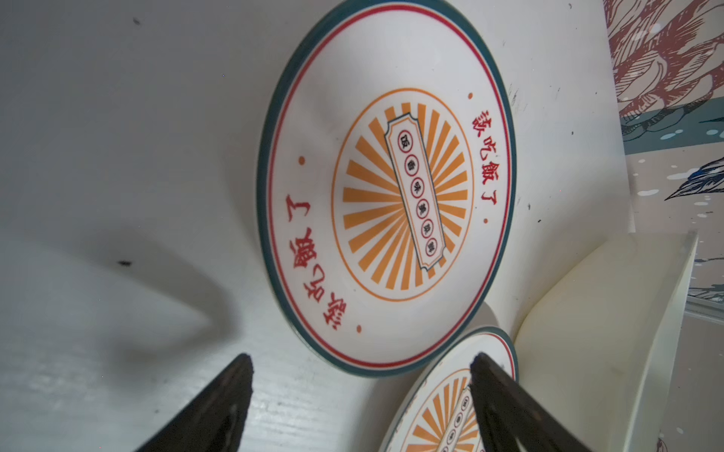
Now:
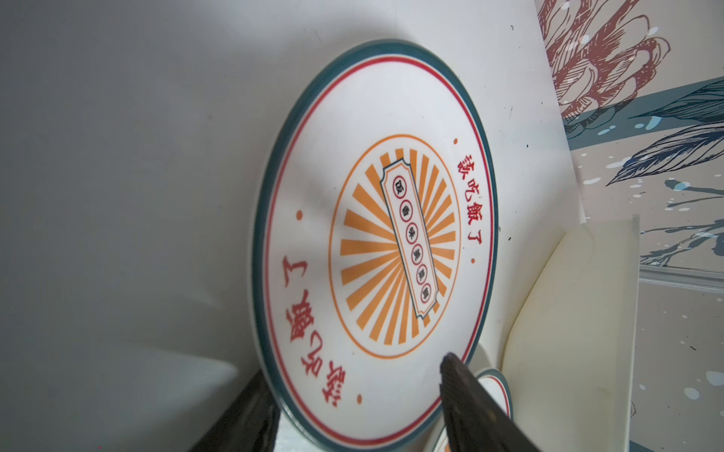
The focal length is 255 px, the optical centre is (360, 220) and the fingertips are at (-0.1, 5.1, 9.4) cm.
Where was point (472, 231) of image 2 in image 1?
[486, 191]
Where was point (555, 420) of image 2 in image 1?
[561, 391]
